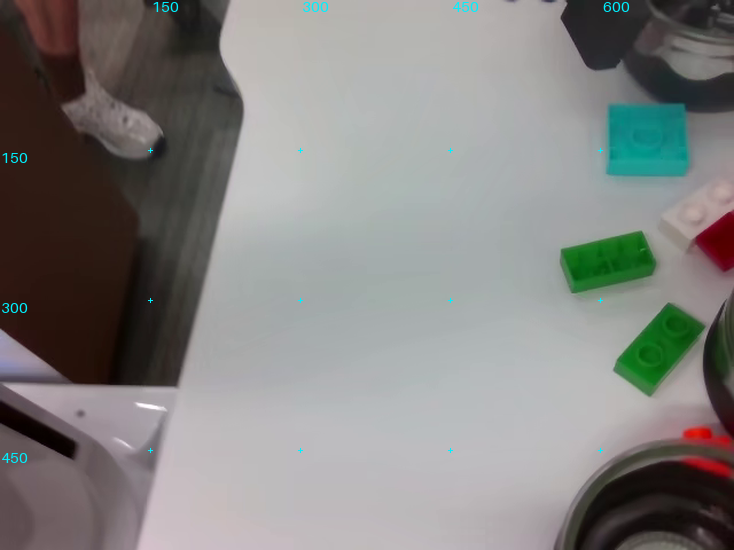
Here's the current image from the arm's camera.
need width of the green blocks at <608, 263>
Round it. Best guess: 0.02 meters.
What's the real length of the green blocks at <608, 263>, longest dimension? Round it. Somewhere around 0.03 meters.
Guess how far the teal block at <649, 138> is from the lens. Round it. Its depth is about 0.29 meters.
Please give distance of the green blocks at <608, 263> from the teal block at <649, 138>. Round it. 0.06 meters
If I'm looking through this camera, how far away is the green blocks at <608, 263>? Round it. About 0.27 meters from the camera.
